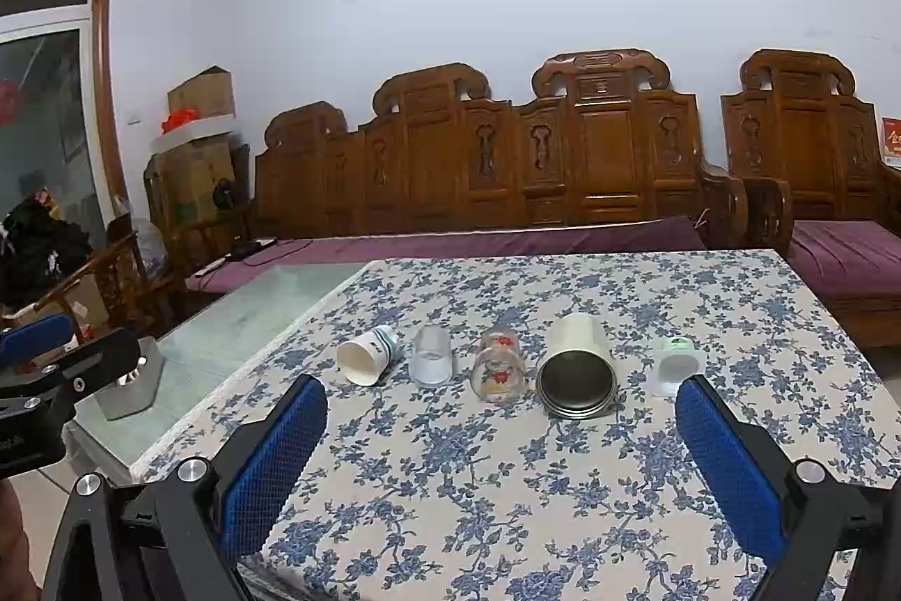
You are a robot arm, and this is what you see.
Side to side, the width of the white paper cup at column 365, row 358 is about 6.5 centimeters.
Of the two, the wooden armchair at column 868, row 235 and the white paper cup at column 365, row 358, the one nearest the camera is the white paper cup.
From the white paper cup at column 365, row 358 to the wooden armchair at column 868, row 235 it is 149.6 centimeters.
